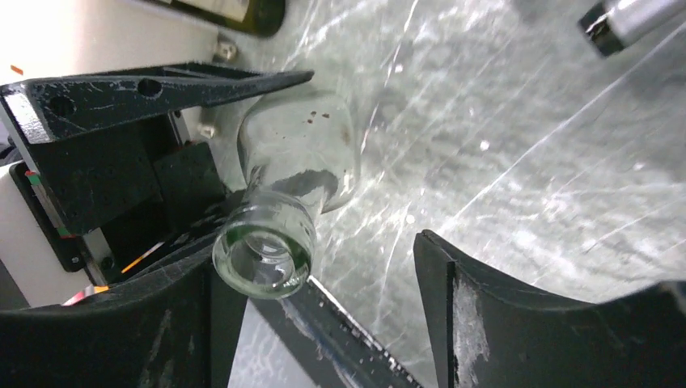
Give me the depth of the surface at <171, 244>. 180 millimeters, roughly.
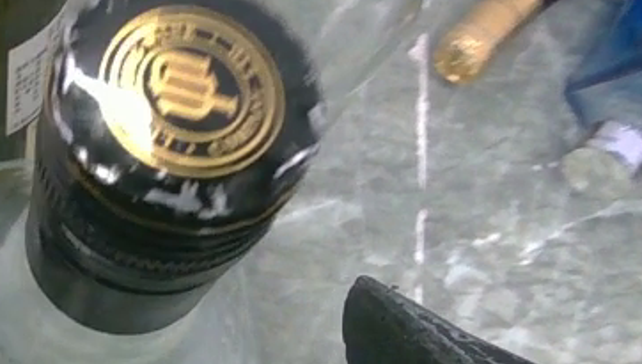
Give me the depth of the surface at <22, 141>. 224 millimeters, roughly.
